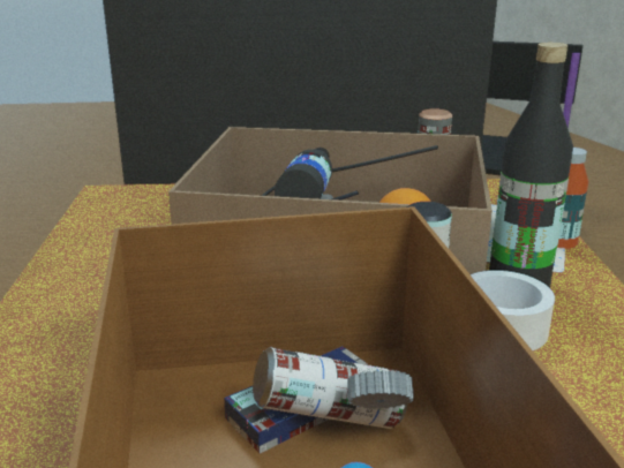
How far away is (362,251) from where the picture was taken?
71.9 cm

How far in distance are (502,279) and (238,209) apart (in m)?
0.331

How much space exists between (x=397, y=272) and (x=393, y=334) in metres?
0.077

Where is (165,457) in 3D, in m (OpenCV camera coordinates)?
(-0.132, 0.201, 0.617)

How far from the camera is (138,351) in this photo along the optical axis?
2.367ft

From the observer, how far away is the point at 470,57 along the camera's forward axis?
1511 mm

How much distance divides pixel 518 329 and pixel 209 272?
337mm

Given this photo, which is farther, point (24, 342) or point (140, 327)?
point (24, 342)

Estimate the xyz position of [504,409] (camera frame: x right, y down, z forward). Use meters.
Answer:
(0.141, 0.129, 0.526)

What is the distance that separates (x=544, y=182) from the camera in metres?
0.826

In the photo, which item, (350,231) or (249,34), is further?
(249,34)

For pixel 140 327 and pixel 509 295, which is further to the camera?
pixel 509 295

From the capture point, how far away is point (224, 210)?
886mm

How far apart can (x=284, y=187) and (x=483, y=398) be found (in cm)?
41.7

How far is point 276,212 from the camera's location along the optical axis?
876 millimetres

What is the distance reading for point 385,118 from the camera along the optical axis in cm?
156.0

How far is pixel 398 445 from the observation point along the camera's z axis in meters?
0.639
